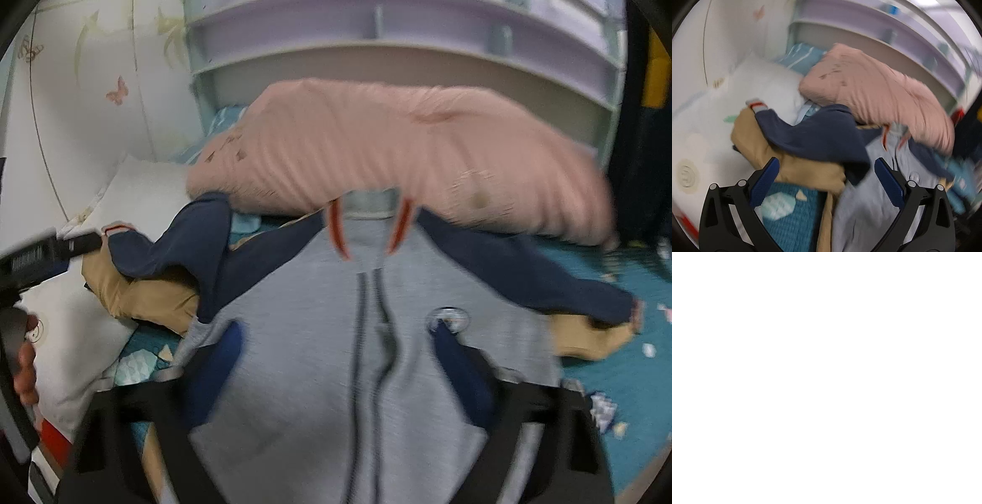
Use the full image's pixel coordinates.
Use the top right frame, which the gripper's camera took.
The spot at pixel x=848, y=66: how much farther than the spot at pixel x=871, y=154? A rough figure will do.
7cm
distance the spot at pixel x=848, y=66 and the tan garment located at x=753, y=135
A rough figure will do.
41cm
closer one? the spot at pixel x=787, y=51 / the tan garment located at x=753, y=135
the tan garment located at x=753, y=135
